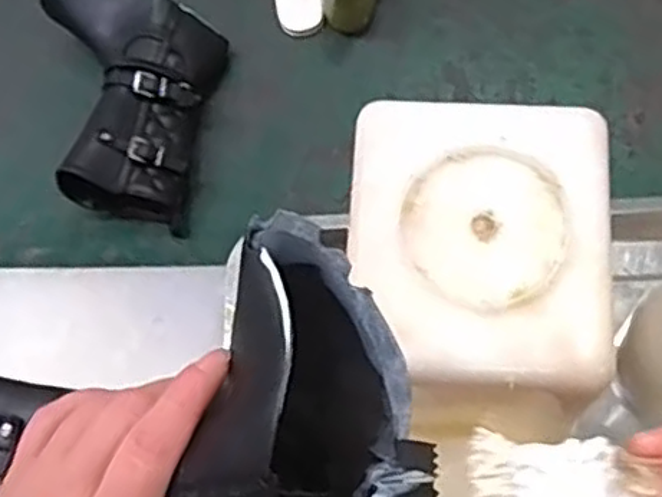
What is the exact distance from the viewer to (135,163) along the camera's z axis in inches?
25.77

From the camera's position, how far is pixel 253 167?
0.678 meters

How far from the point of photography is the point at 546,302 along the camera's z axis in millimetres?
383

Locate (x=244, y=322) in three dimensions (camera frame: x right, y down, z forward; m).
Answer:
(-0.030, 0.026, 0.296)

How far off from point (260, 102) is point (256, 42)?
0.220ft

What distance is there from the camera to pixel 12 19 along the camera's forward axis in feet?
2.511

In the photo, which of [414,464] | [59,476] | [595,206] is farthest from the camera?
[595,206]

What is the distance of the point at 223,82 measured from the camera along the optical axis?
0.726m

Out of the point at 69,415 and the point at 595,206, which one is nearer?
the point at 69,415

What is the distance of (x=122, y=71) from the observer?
697 millimetres

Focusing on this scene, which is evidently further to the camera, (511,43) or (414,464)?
(511,43)

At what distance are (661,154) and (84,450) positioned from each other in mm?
537

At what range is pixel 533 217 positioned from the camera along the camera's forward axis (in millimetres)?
399

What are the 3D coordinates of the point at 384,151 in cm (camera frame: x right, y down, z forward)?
(2.7, -4.9, 42.2)

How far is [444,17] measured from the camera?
733 mm

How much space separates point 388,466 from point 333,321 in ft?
0.200

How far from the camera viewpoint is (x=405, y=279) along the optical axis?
394mm

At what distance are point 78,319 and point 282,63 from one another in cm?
28.8

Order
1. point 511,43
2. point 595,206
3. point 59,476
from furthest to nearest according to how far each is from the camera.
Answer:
point 511,43 > point 595,206 > point 59,476

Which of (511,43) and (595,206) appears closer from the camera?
(595,206)

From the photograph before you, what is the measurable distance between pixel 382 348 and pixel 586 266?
11.9 centimetres

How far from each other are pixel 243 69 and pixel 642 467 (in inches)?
21.68

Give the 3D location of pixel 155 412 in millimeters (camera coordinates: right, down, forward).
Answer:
(-59, 56, 285)
